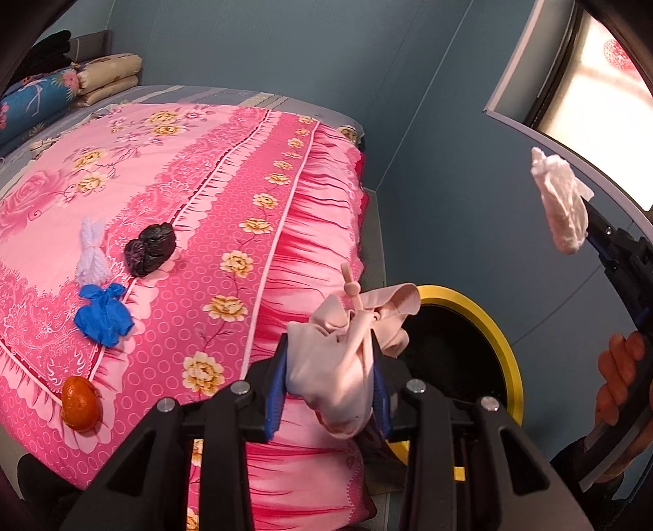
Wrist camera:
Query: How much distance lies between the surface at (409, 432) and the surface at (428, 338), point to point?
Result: 33.9 cm.
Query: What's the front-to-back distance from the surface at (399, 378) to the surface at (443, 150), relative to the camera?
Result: 81.5 cm.
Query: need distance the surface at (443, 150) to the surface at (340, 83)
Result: 84.3 cm.
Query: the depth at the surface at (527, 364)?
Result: 34.4 cm.
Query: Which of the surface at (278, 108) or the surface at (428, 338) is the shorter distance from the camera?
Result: The surface at (428, 338).
